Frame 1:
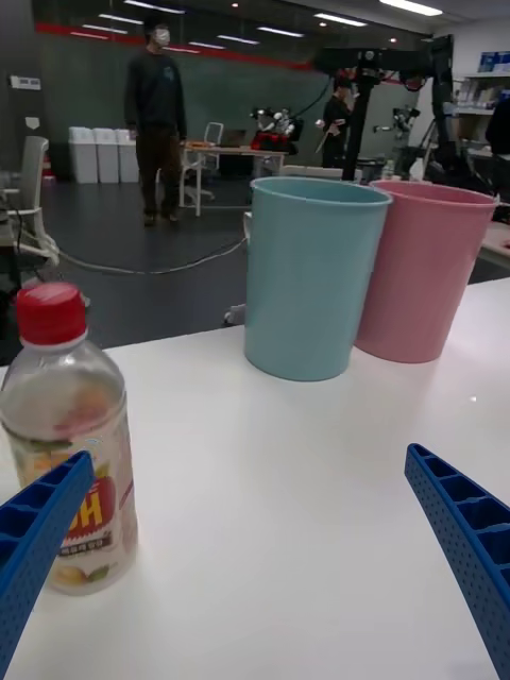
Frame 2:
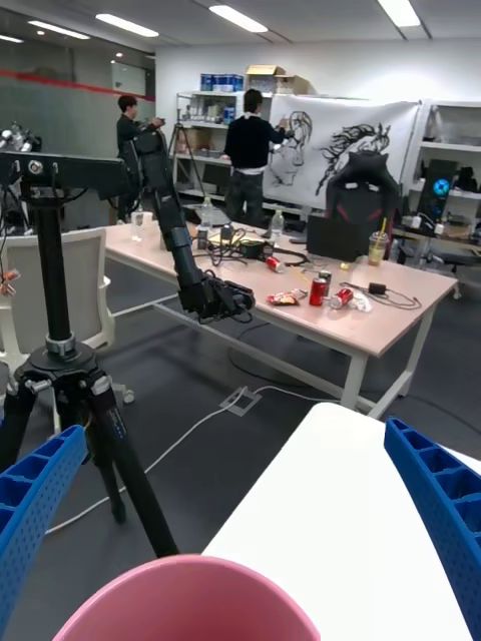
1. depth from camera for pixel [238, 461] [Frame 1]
about 39.3 centimeters
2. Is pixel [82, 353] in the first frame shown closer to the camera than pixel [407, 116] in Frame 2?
yes
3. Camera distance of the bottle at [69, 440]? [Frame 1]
about 21.5 centimeters
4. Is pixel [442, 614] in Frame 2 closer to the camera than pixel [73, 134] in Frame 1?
yes
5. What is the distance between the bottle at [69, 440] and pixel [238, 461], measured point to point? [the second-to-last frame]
about 20.6 centimeters
